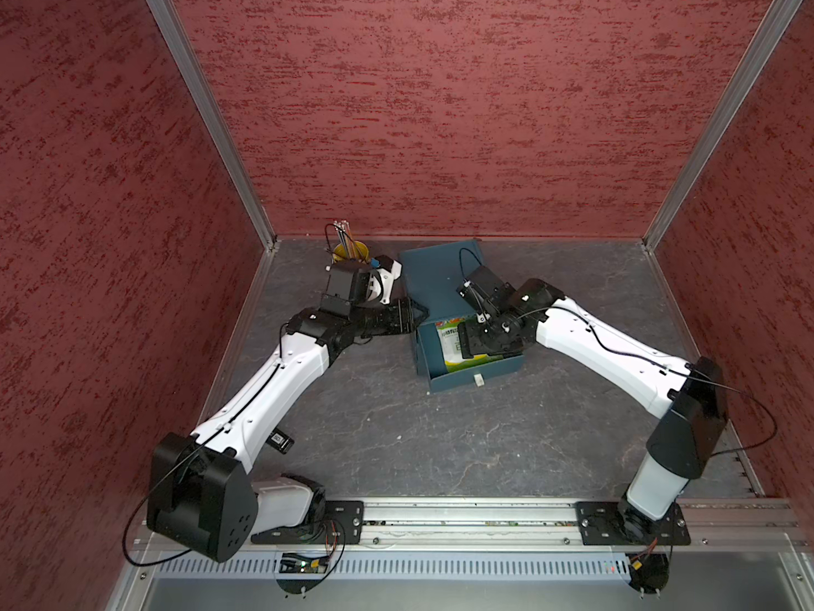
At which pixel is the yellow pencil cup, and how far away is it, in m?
(357, 249), 1.079 m
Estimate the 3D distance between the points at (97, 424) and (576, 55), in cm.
112.1
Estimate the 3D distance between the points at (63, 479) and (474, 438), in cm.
68.6
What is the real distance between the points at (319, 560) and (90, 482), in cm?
39.6
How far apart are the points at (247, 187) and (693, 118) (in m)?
1.16
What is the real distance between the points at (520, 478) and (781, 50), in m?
1.01
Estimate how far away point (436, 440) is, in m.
0.86
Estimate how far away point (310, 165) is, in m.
1.07
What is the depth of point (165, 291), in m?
0.81
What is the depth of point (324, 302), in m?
0.63
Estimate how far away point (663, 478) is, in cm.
55.6
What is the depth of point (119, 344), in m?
0.69
